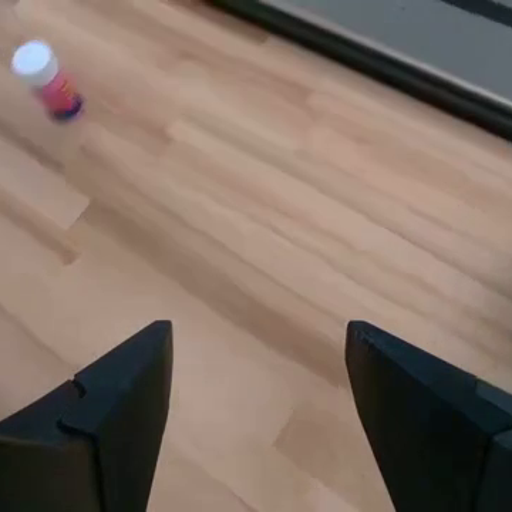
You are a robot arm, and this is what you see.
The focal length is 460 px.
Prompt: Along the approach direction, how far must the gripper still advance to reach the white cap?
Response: 14.5 in in the pointing direction.

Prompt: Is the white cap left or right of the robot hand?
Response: Left, judging by the image.

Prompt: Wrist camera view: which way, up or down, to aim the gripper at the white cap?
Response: Shift up, then it points at the white cap.

